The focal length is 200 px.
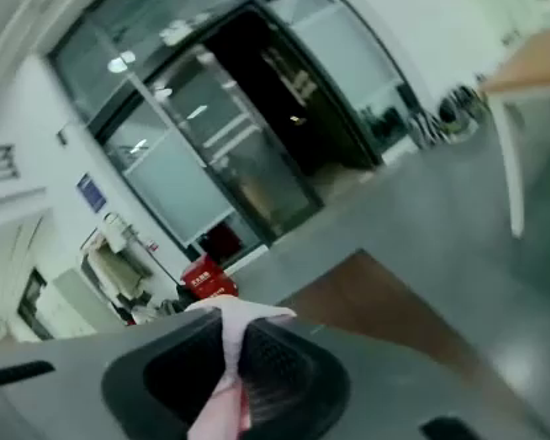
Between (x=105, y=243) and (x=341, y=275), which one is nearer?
(x=341, y=275)

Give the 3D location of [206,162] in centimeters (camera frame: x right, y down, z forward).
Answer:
(-73.9, -63.7, 204.0)

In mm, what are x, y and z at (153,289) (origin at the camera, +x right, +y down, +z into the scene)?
(-1488, 902, 2133)

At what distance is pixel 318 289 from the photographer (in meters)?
0.349

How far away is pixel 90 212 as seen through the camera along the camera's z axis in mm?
1770

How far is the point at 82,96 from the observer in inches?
65.22

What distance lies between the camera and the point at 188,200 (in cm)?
223.1

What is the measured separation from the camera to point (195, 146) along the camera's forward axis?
6.594ft

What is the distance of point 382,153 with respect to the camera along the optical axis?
7.535 feet

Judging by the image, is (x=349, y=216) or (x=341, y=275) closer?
(x=341, y=275)

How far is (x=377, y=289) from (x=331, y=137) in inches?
101.76

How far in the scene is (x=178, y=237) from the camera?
7.697 feet

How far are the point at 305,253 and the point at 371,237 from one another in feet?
2.017

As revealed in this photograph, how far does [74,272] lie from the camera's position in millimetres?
1962

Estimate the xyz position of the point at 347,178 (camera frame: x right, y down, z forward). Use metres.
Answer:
(0.980, -0.544, 2.648)

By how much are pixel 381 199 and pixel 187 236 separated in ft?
7.190

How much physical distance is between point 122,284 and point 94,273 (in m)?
0.448

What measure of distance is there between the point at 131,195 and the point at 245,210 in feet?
4.644

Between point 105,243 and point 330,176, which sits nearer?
point 105,243

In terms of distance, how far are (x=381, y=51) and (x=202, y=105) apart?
2.242m

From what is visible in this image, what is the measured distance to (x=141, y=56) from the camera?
1.647 metres
